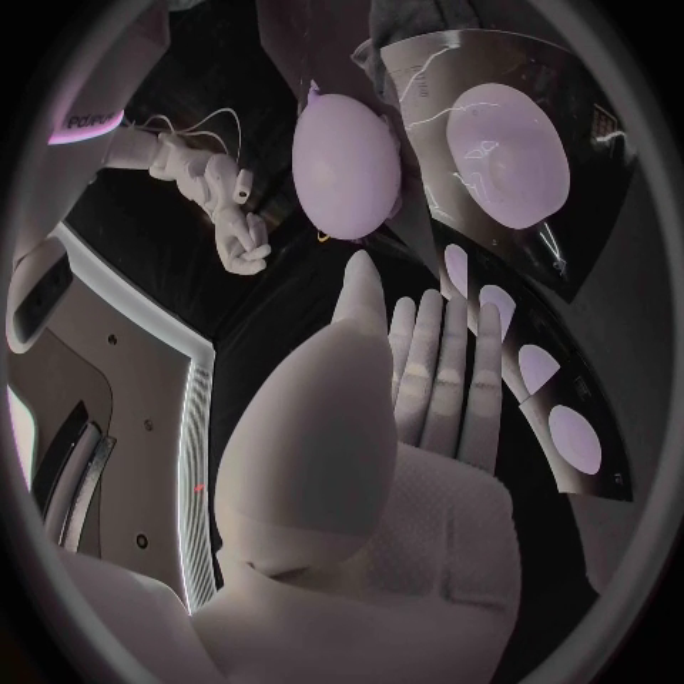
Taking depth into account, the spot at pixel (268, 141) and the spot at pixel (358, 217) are 1193 millimetres apart.
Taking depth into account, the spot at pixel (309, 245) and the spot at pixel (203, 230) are 788 millimetres apart.
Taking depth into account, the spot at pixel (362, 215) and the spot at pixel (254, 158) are 1215 millimetres apart.
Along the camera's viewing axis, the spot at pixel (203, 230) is 1064 millimetres out.
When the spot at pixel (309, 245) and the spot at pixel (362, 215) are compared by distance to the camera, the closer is the spot at pixel (362, 215).
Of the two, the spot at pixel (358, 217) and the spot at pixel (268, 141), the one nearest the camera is the spot at pixel (358, 217).
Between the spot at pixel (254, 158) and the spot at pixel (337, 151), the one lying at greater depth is the spot at pixel (254, 158).
